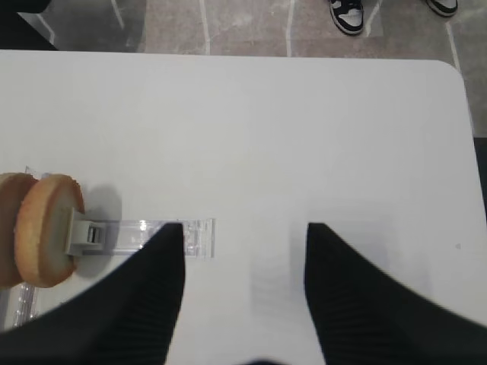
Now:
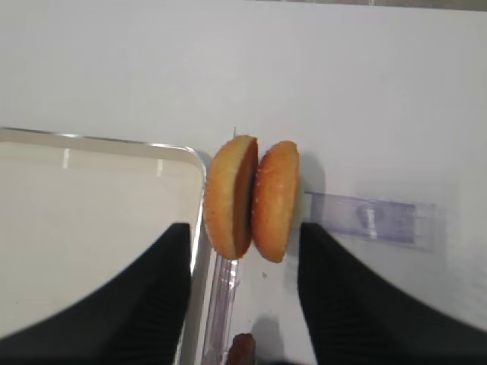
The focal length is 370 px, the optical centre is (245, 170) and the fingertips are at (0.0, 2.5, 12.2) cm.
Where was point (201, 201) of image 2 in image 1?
out of view
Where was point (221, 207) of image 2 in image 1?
out of view
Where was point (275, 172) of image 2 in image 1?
[27, 203]
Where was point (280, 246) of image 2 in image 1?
[32, 269]
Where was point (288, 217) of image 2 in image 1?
[36, 241]
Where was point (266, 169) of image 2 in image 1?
[23, 201]
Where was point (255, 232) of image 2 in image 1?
[14, 259]
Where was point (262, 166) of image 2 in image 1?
[23, 199]
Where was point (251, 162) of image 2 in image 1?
[14, 197]
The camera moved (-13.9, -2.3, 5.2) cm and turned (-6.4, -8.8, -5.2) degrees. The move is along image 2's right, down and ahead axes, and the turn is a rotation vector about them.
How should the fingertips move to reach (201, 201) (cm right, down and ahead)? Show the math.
Match in image 1: out of view, so can't triangulate
Depth by eye ≈ 32.5 cm
Right of the camera = (x - centre x) * depth / focal length = (201 - 245) * 32.5 / 370 = -3.9 cm
Down from the camera = (y - centre y) * depth / focal length = (201 - 170) * 32.5 / 370 = 2.7 cm
From the fingertips = (right, down, depth) - fingertips = (-3.9, 2.7, 32.5) - (0.0, 2.5, 12.2) = (-3.9, 0.2, 20.3) cm
Is that point where the fingertips would close? no
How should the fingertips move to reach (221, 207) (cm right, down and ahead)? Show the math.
Match in image 1: out of view, so can't triangulate
Depth by eye ≈ 23.9 cm
Right of the camera = (x - centre x) * depth / focal length = (221 - 245) * 23.9 / 370 = -1.6 cm
Down from the camera = (y - centre y) * depth / focal length = (207 - 170) * 23.9 / 370 = 2.4 cm
From the fingertips = (right, down, depth) - fingertips = (-1.6, 2.4, 23.9) - (0.0, 2.5, 12.2) = (-1.6, -0.1, 11.7) cm
Is that point where the fingertips would close? no
